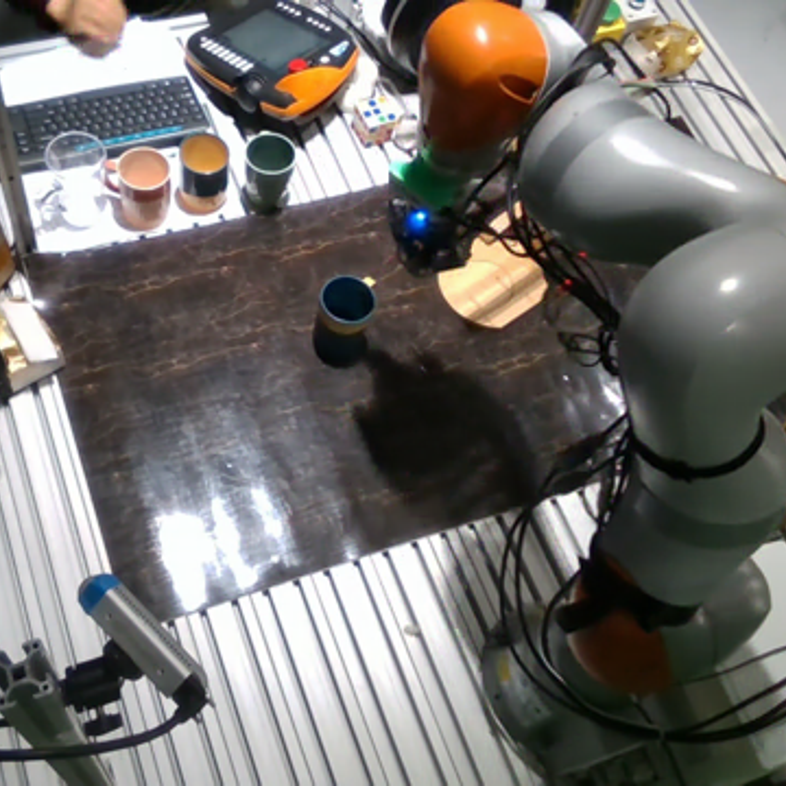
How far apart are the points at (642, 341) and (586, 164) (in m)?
0.184
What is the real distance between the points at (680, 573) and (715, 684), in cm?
16.3
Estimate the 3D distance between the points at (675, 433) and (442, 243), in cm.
53.9
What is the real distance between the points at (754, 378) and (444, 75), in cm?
43.6
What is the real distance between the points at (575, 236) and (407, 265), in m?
0.484
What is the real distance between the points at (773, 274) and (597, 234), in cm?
17.0
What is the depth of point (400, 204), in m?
1.275
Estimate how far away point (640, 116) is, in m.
0.846
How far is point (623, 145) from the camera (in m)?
0.828
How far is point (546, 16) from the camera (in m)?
1.013
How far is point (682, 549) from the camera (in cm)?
86.9
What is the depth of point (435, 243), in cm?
125.6
